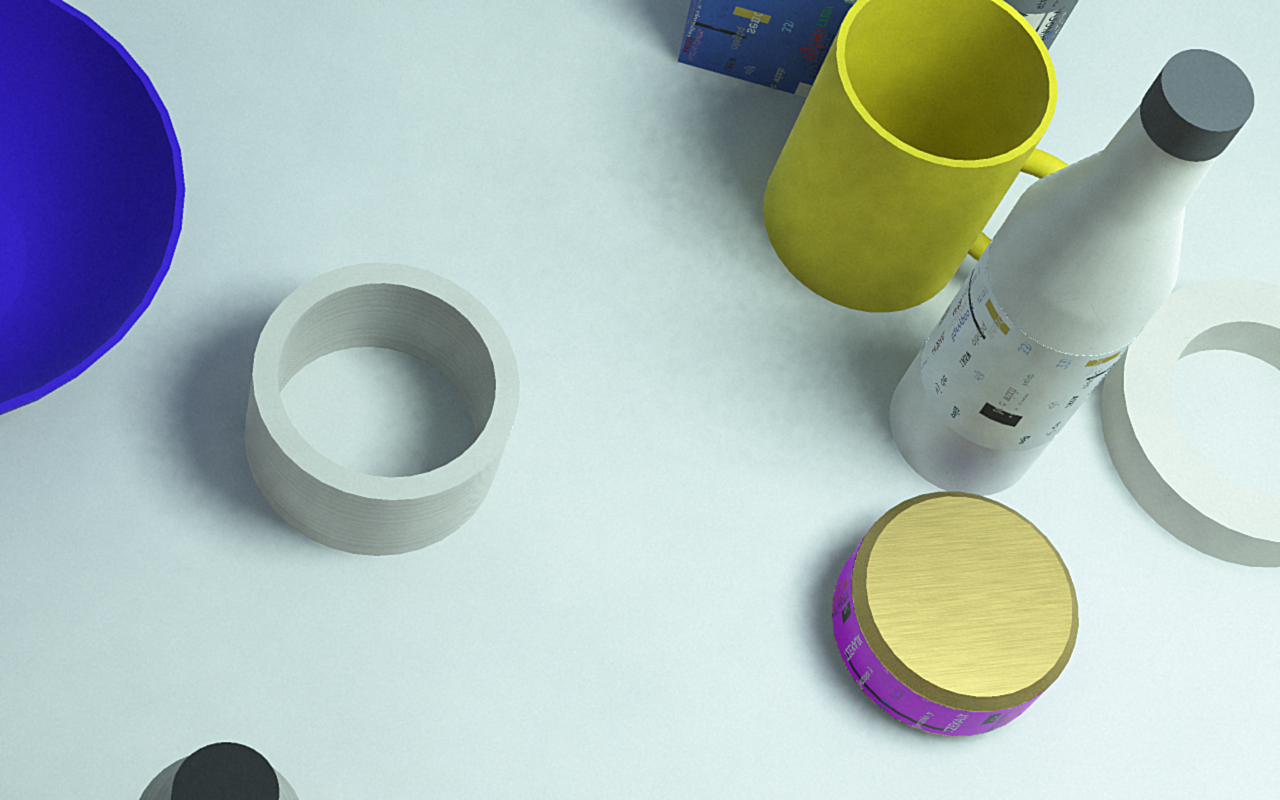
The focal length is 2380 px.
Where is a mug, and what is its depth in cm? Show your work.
Position in the image: (888, 193)
Endpoints: (806, 99), (1005, 192)
Size in the image = √((1005 − 806)² + (192 − 99)²) = 220 px
True size ≈ 8.1 cm
Distance from the camera = focal length × true size / size in the image = 2380 × 8.1 / 220 = 87.6 cm
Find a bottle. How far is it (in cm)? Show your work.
Position in the image: (1065, 286)
Endpoints: (1009, 215), (1145, 323)
Size in the image = √((1145 − 1009)² + (323 − 215)²) = 174 px
True size ≈ 5.8 cm
Distance from the camera = focal length × true size / size in the image = 2380 × 5.8 / 174 = 79.3 cm
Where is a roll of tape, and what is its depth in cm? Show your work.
Position in the image: (413, 329)
Endpoints: (363, 554), (401, 264)
Size in the image = √((401 − 363)² + (554 − 264)²) = 292 px
True size ≈ 10.4 cm
Distance from the camera = focal length × true size / size in the image = 2380 × 10.4 / 292 = 84.8 cm
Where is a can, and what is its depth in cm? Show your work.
Position in the image: (954, 613)
Endpoints: (869, 697), (1037, 529)
Size in the image = √((1037 − 869)² + (697 − 529)²) = 238 px
True size ≈ 8.8 cm
Distance from the camera = focal length × true size / size in the image = 2380 × 8.8 / 238 = 88.0 cm
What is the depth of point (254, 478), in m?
0.852
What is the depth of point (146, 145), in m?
0.857
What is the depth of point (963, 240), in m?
0.904
